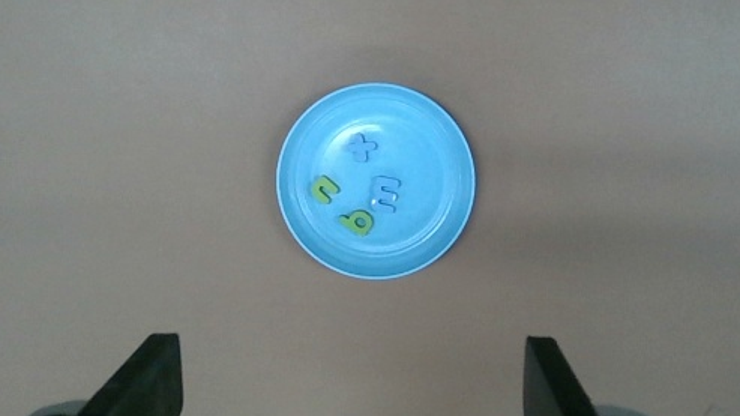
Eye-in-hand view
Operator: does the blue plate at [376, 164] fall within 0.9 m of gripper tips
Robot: yes
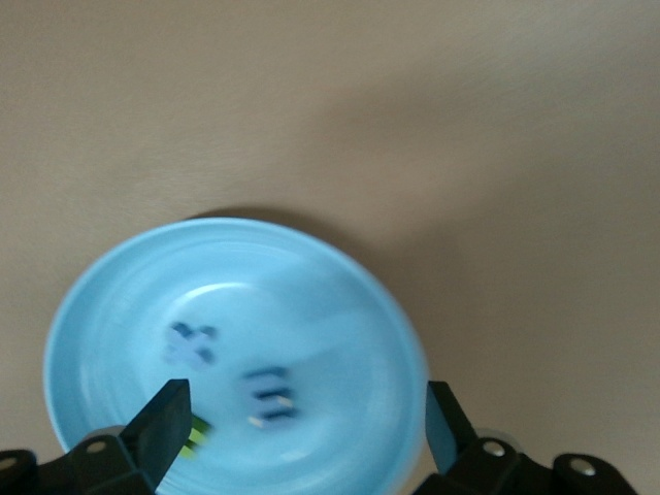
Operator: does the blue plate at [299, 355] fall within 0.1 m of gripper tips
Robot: yes
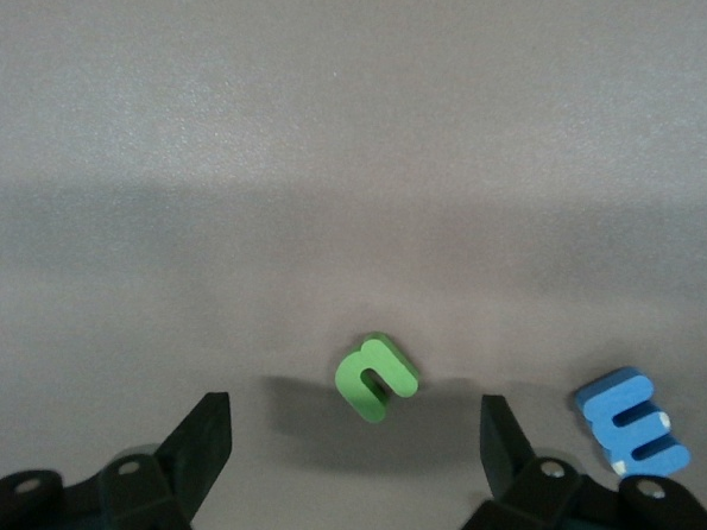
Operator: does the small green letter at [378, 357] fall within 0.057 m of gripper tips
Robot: yes
